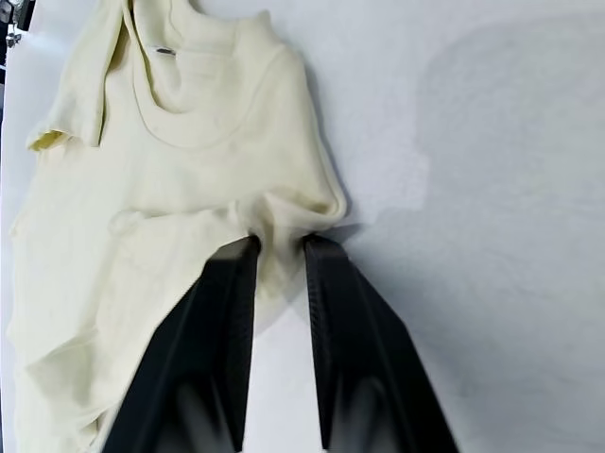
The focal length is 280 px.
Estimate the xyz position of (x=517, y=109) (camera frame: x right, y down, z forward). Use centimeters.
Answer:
(5.1, -3.1, 6.8)

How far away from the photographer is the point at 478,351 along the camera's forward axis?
0.07m

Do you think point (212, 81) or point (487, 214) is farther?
point (212, 81)

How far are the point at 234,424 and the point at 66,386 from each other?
0.20 m

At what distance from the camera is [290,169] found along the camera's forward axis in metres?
0.10

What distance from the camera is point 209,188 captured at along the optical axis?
0.13 metres

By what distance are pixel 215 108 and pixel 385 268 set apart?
10.7 centimetres

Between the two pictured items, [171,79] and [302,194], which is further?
[171,79]

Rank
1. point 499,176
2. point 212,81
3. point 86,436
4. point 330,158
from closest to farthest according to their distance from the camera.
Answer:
1. point 499,176
2. point 330,158
3. point 212,81
4. point 86,436

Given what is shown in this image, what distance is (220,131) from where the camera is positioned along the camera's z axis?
129mm

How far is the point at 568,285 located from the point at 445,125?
1.89 inches

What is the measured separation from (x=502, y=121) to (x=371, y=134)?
0.03 meters

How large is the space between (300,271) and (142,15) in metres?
0.18

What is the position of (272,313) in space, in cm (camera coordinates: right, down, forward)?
(-1.1, 2.7, 10.7)

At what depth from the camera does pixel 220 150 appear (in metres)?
0.13

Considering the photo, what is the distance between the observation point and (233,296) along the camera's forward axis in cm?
6.7

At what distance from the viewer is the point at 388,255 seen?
85mm

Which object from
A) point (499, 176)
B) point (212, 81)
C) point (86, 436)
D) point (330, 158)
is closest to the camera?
point (499, 176)

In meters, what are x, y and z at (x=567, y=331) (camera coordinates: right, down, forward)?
(0.059, 0.020, 0.063)

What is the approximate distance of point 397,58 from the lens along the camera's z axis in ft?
0.28

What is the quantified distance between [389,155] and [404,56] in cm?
2.9

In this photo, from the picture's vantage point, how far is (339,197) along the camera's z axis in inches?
3.57

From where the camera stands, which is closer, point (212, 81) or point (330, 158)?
point (330, 158)
